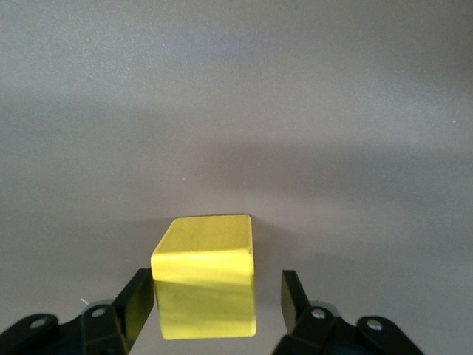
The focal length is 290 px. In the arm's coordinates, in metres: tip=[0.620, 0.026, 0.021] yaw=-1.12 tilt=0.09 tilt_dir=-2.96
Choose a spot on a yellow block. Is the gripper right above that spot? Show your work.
Yellow block: pixel (207, 285)
Where the gripper would land: (219, 282)
Error right in the picture ≈ -0.004 m
Error up in the picture ≈ 0.013 m
Picture right, in the arm's axes = (cos(yaw), sin(yaw)) = (cos(-1.12), sin(-1.12)) = (0.436, -0.900)
Picture up, in the arm's axes = (-sin(yaw), cos(yaw)) = (0.900, 0.436)
Move = error right × picture right + error up × picture up = -0.004 × (0.436, -0.900) + 0.013 × (0.900, 0.436) = (0.010, 0.009) m
Target = tip + move = (0.620, 0.026) + (0.010, 0.009) = (0.630, 0.035) m
Length of the move = √(0.010² + 0.009²) = 0.013 m
Lined up (within 0.02 m)? 0.013 < 0.02, so yes
